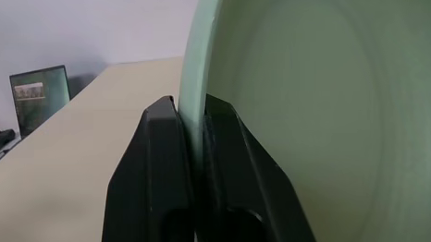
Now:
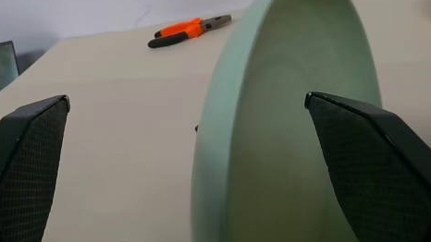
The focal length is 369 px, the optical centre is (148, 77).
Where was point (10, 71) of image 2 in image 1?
[62, 94]
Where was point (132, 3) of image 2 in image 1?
[183, 30]
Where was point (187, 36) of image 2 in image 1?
hidden
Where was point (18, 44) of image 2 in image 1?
[69, 68]
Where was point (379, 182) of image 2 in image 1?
on the gripper
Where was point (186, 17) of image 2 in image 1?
hidden
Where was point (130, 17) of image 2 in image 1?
[181, 44]
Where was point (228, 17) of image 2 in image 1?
hidden
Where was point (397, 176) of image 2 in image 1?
on the gripper
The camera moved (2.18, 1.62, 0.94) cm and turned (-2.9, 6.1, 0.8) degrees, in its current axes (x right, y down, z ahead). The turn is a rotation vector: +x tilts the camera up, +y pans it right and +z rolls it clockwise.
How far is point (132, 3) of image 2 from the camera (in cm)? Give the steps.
Match in image 1: (183, 30)
Lens distortion: small
Corrected for the turn = (183, 30) rotated by (2.9, -6.1, -0.8) degrees = (143, 11)
Shift in x = 143 − 132 = 11 px
Pixels from centre = 143 − 148 = -5 px
Depth = (focal length × move right − pixels from centre × move ahead) ÷ shift = (369 × 2.18 − (-5) × 0.94) ÷ 11 = (804.42 − (-4.7)) ÷ 11 = 809.12 ÷ 11 = 73.6 cm
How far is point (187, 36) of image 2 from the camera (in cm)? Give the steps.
Match in image 1: hidden, so can't triangulate
Depth ≈ 62.2 cm
